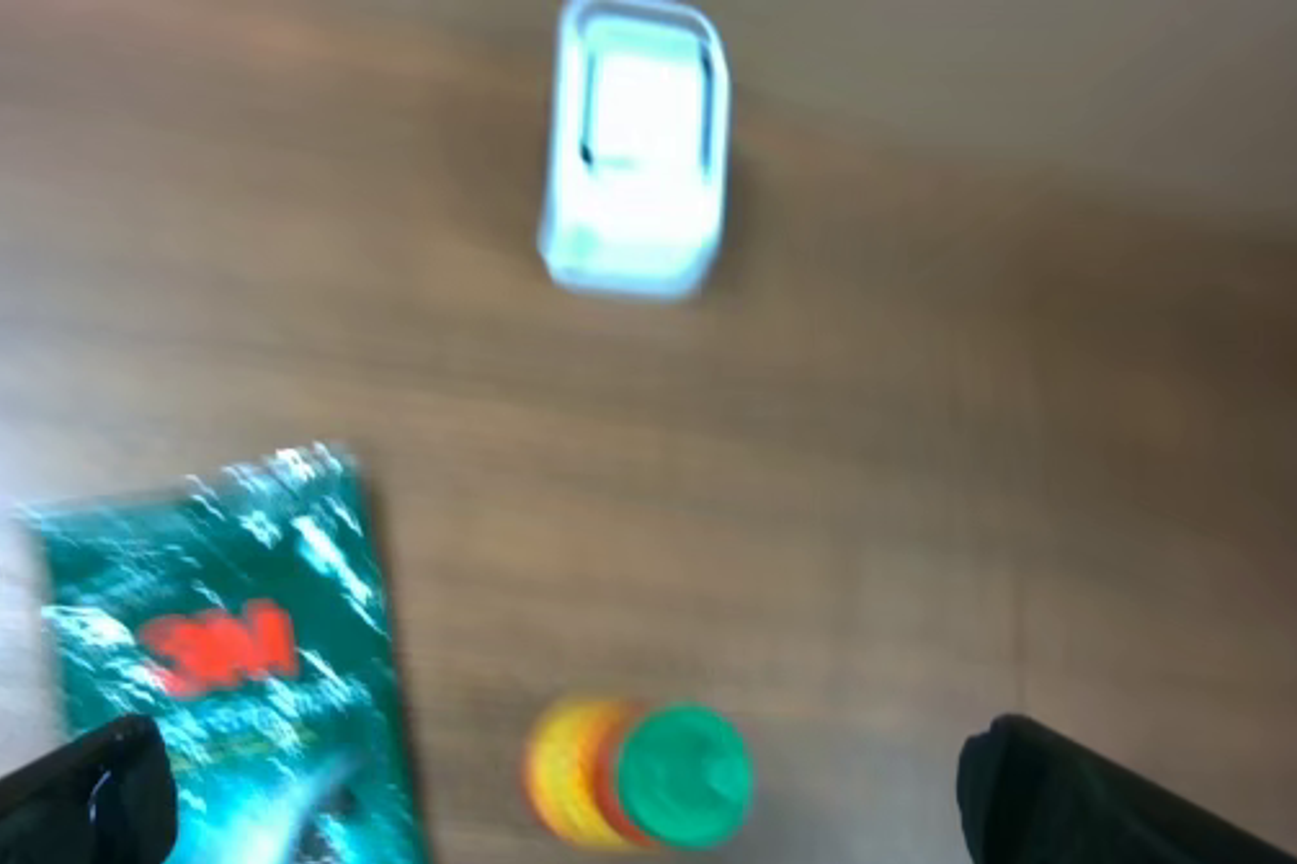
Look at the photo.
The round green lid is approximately 0.042m in width.
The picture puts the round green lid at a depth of 0.252m.
